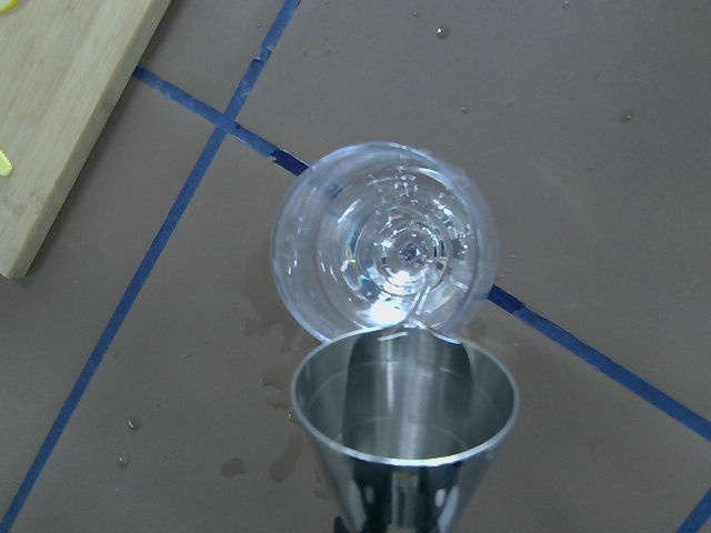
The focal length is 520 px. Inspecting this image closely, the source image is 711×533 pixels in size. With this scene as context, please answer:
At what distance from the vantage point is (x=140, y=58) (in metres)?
0.380

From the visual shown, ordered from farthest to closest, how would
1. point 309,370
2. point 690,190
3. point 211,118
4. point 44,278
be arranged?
point 44,278 > point 211,118 > point 690,190 > point 309,370

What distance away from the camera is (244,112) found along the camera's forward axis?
1.198 ft

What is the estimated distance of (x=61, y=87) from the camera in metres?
0.377

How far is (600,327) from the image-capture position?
321 mm

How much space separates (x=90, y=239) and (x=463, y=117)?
289 millimetres

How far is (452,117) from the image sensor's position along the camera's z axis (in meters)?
0.335

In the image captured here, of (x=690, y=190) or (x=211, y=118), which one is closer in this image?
(x=690, y=190)

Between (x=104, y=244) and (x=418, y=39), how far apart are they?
0.272 meters

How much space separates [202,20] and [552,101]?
0.248 meters

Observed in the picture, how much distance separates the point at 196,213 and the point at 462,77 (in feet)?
0.681

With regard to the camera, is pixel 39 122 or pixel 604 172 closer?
pixel 604 172

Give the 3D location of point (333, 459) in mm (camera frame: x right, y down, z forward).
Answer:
(-8, 64, 174)

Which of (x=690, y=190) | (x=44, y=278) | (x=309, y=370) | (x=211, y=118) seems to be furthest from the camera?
(x=44, y=278)

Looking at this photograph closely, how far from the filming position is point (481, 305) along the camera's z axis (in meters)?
0.333

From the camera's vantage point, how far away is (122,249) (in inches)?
15.33

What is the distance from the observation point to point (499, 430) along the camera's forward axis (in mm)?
196

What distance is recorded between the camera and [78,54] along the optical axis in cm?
37.3

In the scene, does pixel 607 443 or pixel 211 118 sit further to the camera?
pixel 211 118

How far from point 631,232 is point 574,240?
33mm

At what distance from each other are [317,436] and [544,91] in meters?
0.258

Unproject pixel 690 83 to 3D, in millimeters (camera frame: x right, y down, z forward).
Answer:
(199, -111, 306)

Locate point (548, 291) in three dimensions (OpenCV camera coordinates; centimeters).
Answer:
(12.1, 1.4, 32.6)
